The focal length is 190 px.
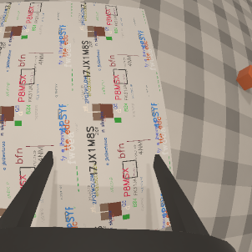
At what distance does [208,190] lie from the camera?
0.164 m

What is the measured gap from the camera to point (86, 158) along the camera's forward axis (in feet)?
0.438

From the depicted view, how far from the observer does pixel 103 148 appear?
0.139m

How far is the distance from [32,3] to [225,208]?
0.903ft

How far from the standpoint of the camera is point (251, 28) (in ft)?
0.852

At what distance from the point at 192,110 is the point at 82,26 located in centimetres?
12.5

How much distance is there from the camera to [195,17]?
0.678 feet

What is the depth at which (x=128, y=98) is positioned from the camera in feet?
0.501

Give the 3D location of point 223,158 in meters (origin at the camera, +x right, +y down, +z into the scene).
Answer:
(0.098, 0.033, 0.176)

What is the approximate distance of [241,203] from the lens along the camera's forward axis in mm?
177

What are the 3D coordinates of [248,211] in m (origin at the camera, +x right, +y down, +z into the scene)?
(0.145, 0.099, 0.180)

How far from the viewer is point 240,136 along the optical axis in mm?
190

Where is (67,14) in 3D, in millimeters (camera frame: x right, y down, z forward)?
(-51, -101, 149)

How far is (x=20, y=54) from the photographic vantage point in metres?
0.129
